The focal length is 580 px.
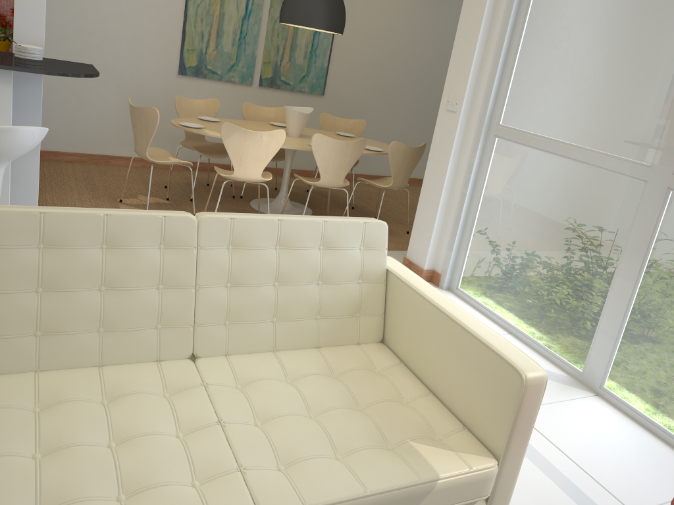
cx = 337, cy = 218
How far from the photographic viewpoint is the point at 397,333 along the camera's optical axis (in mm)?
2306

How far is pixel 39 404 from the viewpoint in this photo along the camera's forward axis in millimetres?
1680

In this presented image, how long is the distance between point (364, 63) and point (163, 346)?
18.7ft

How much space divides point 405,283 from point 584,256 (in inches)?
62.2

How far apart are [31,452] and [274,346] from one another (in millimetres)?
870

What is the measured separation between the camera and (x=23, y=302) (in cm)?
176

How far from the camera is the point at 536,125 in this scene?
369 cm

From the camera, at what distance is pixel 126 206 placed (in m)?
4.94

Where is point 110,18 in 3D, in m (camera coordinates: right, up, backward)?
(-2.22, 1.96, -5.73)

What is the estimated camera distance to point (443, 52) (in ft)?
24.8

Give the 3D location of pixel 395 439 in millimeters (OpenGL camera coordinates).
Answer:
(182, -691, -1816)

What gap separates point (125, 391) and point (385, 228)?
1.14m

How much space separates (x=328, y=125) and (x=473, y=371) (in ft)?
15.5

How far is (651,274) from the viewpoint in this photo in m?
2.98

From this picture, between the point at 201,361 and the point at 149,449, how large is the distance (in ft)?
1.50

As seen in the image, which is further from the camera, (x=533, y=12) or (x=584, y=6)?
(x=533, y=12)

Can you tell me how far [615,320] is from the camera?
10.3ft

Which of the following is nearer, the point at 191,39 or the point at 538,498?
the point at 538,498

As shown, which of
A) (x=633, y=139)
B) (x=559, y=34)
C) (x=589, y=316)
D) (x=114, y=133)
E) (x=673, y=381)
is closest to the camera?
(x=673, y=381)

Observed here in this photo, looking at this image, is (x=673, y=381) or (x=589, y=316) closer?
(x=673, y=381)

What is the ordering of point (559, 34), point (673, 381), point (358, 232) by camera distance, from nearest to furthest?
point (358, 232), point (673, 381), point (559, 34)

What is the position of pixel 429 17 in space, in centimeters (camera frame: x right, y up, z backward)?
(116, 251, -729)

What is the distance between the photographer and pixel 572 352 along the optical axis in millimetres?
3395
